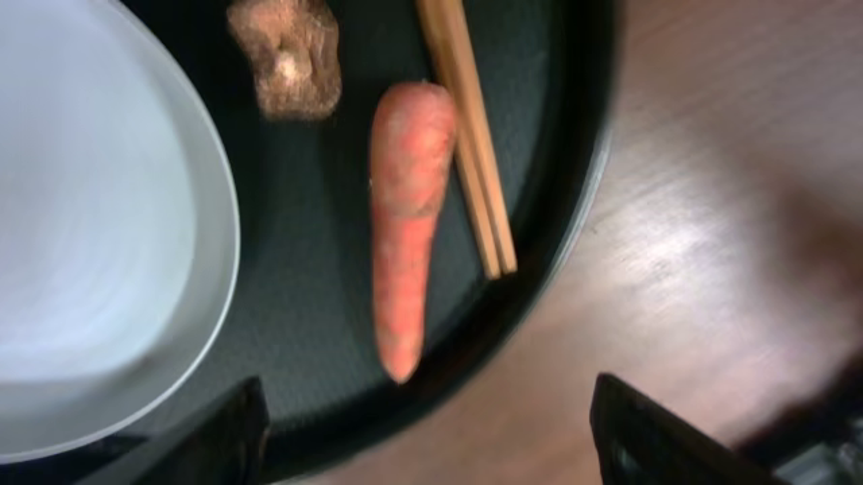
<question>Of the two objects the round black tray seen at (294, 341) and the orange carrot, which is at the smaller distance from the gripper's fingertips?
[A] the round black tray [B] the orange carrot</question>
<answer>[B] the orange carrot</answer>
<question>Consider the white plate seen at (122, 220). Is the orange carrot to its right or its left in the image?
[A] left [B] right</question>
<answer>[B] right</answer>
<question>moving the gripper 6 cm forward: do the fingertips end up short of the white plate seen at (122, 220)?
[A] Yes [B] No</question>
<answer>[A] Yes</answer>
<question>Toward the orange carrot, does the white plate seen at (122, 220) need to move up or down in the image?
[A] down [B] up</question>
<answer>[B] up</answer>
